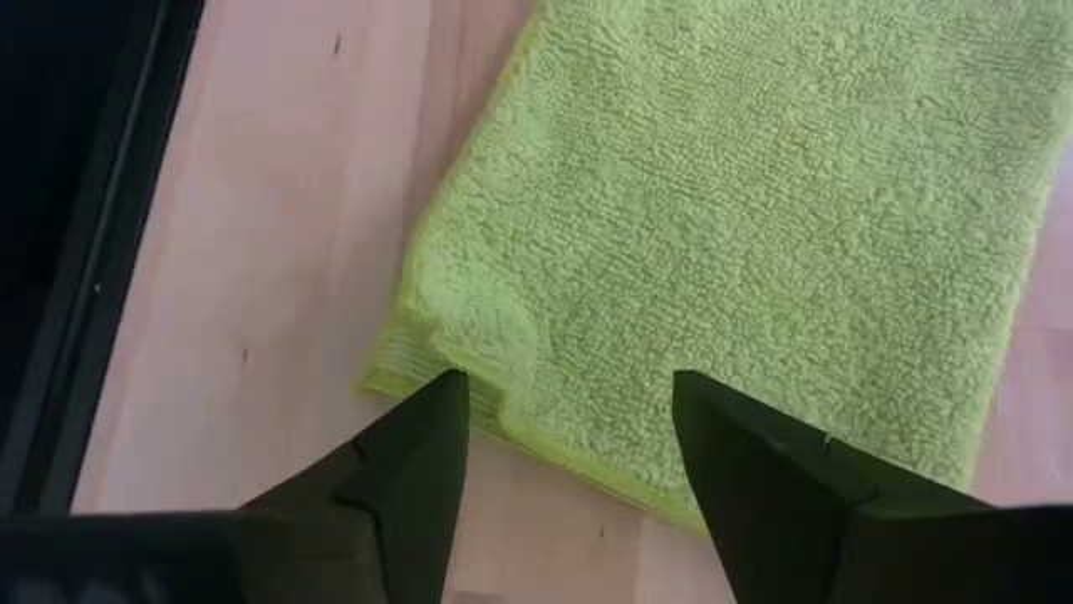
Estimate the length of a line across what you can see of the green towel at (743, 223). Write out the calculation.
True span ≈ 15.0 cm
Edge pixels: (467, 145), (1014, 301)
Apparent span = √((1014 − 467)² + (301 − 145)²) = 569 px
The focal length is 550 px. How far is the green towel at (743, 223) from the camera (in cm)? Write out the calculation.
Distance = focal length × true span ÷ apparent span = 550 × 15.0 ÷ 569 = 14.5 cm
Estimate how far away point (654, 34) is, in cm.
15.7
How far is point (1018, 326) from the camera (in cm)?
14.0
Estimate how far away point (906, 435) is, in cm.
13.3
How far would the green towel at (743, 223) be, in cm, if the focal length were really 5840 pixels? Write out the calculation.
Distance = focal length × true span ÷ apparent span = 5840 × 15.0 ÷ 569 = 154.0 cm
